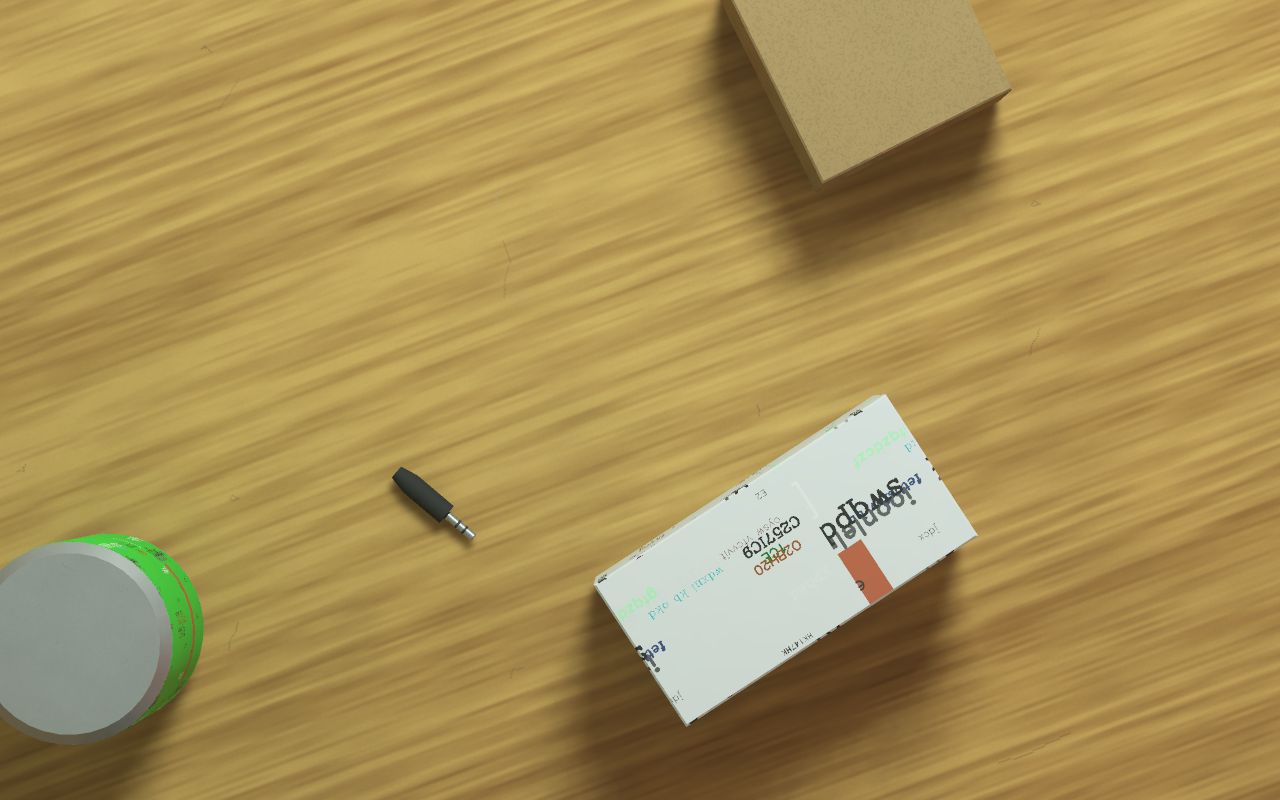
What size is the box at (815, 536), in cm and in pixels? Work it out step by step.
True span: about 12.9 cm
Opposite edges: (638, 653), (929, 463)
Apparent span = sqrt((929 - 638)^2 + (653 - 463)^2) = 348 px
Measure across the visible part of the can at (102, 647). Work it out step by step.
True span: about 7.8 cm
Opposite edges: (102, 534), (102, 739)
Apparent span = 739 - 534 = 205 px
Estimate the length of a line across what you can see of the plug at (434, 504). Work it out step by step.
True span: about 3.9 cm
Opposite edges: (396, 472), (473, 537)
Apparent span = sqrt((473 - 396)^2 + (537 - 472)^2) = 101 px
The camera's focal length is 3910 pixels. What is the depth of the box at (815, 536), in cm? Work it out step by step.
Distance from the camera = focal length * true span / apparent span = 3910 * 12.9 / 348 = 144.9 cm
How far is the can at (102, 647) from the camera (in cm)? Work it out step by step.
Distance from the camera = focal length * true span / apparent span = 3910 * 7.8 / 205 = 148.8 cm
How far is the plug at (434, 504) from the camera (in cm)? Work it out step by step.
Distance from the camera = focal length * true span / apparent span = 3910 * 3.9 / 101 = 151.0 cm
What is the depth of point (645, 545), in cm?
151.3
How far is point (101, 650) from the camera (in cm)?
141.8
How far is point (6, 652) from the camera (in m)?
1.418
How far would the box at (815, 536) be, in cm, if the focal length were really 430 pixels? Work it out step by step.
Distance from the camera = focal length * true span / apparent span = 430 * 12.9 / 348 = 15.9 cm
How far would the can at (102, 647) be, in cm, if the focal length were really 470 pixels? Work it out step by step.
Distance from the camera = focal length * true span / apparent span = 470 * 7.8 / 205 = 17.9 cm
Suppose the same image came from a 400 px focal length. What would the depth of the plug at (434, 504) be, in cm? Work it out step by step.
Distance from the camera = focal length * true span / apparent span = 400 * 3.9 / 101 = 15.4 cm
